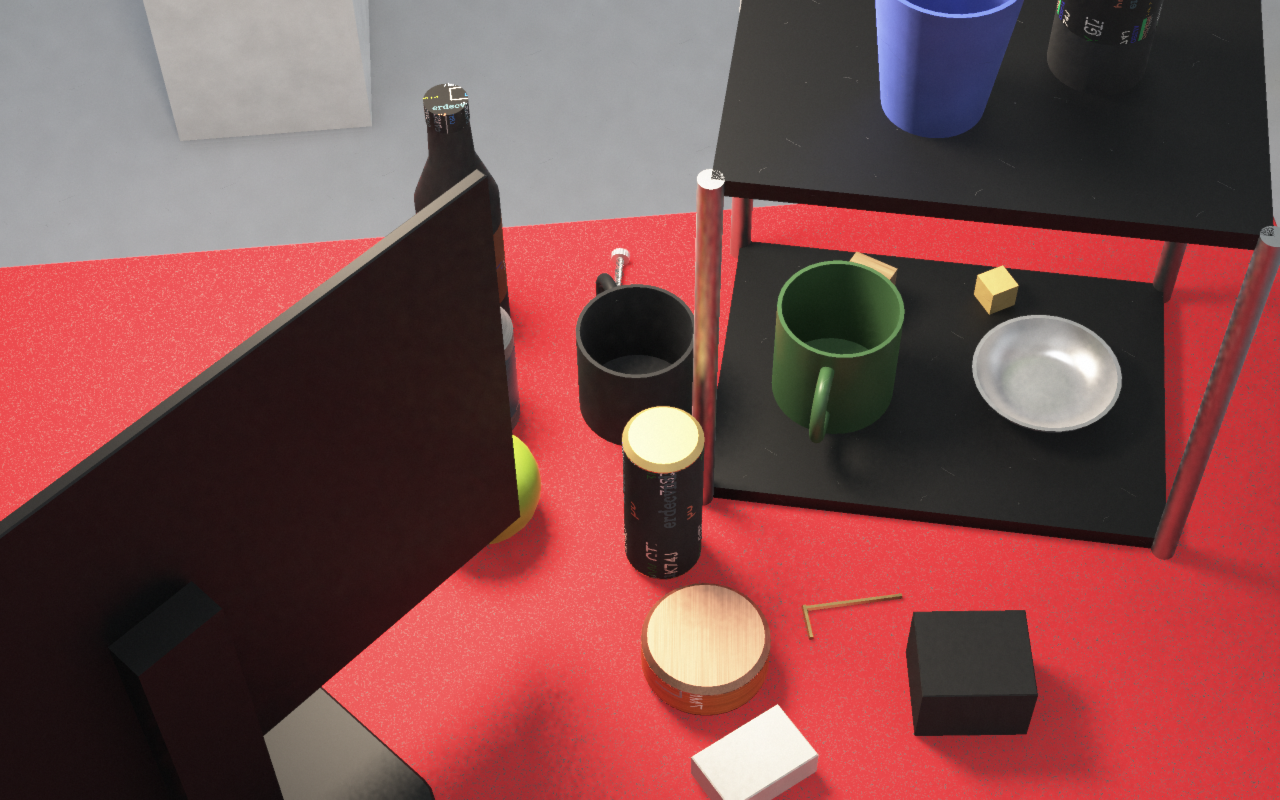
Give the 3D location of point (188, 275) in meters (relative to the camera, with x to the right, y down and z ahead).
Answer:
(-0.348, -0.096, 1.569)

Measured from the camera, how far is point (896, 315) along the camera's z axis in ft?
4.687

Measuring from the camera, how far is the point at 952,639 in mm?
1305

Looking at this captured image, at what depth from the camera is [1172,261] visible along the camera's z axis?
4.941 ft

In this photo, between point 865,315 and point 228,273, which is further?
point 228,273

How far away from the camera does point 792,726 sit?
4.268ft

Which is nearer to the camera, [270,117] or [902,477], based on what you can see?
[902,477]

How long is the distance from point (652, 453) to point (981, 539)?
0.872 feet

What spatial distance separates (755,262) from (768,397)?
13.0 centimetres

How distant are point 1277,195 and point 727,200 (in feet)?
2.544

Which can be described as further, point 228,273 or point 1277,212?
point 1277,212

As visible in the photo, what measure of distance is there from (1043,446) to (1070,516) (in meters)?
0.061

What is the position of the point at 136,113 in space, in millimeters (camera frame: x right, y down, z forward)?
(-739, -421, 2989)

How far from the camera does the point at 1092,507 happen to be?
1.415 m

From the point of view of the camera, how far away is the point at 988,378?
1.472m

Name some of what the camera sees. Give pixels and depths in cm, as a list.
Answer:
- can (705, 649): 132.3 cm
- block (996, 289): 150.7 cm

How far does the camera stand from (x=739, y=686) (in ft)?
4.298

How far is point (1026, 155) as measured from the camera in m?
1.193
